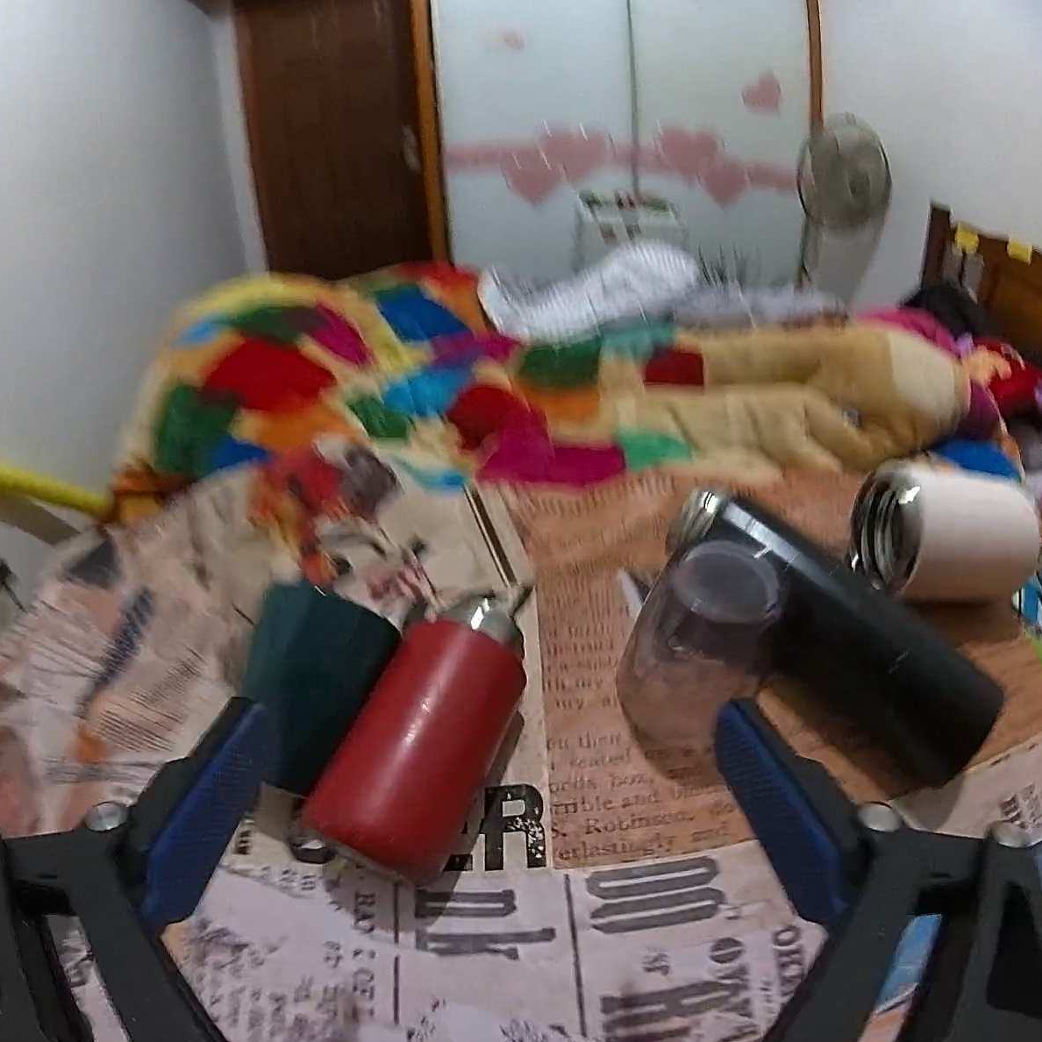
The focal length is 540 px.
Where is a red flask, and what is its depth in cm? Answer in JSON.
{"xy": [396, 791], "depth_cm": 18.6}
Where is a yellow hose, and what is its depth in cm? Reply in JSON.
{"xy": [36, 487], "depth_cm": 91.4}
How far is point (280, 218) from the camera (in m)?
2.171
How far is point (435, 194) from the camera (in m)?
1.653
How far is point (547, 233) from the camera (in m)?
1.796
